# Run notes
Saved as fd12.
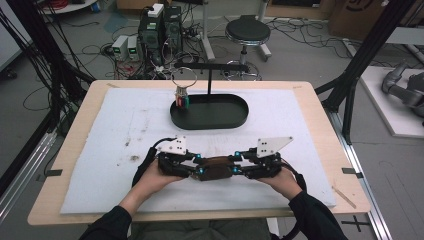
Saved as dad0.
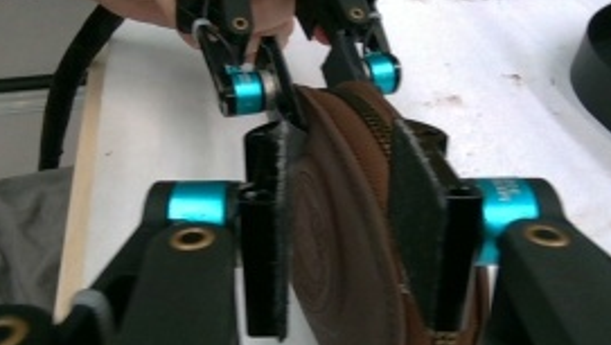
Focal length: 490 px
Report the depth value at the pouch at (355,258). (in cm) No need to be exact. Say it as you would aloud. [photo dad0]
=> Thirteen centimetres
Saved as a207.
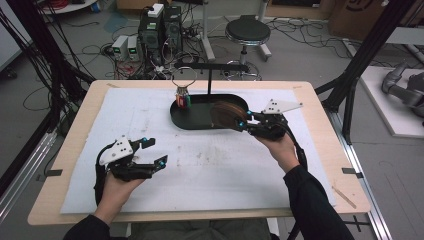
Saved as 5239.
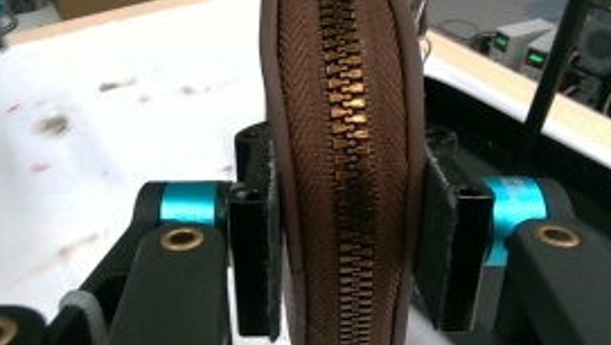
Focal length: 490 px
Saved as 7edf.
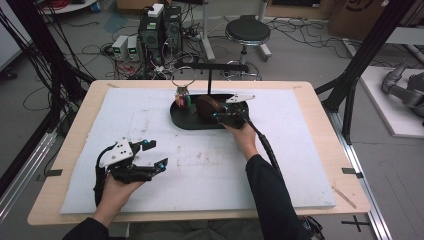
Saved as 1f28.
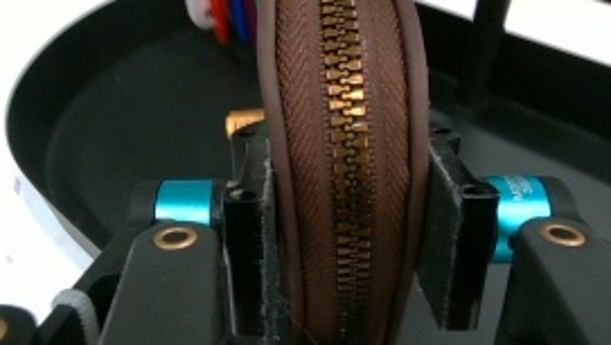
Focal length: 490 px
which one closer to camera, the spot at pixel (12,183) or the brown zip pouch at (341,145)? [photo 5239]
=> The brown zip pouch at (341,145)
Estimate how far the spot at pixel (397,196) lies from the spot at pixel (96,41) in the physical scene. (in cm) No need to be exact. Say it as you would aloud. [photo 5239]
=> Fifty centimetres
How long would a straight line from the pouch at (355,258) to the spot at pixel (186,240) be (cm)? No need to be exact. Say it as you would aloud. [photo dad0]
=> Six centimetres
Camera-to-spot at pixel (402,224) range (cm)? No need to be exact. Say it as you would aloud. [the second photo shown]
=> Ten centimetres
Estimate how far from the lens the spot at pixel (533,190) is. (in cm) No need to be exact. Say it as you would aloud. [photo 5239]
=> Nine centimetres
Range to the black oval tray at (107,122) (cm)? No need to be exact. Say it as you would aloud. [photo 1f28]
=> Twenty-one centimetres
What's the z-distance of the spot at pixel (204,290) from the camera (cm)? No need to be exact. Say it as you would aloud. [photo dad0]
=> Six centimetres
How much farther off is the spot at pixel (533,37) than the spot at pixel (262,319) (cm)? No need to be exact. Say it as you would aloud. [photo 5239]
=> One hundred fifty-nine centimetres
